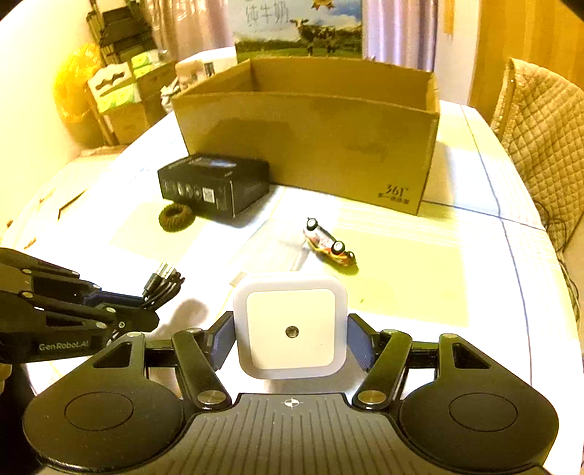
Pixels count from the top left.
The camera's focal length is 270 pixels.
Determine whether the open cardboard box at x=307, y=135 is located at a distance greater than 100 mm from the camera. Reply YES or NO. YES
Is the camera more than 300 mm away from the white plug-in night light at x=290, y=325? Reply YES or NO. NO
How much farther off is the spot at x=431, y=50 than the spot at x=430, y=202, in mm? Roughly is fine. 660
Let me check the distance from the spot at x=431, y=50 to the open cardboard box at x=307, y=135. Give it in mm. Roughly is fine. 1337
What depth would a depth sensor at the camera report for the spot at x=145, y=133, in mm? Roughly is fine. 550
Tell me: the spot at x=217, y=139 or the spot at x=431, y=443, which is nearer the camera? spot at x=431, y=443
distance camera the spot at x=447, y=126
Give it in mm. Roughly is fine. 456
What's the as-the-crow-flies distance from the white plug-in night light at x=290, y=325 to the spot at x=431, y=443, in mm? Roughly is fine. 94
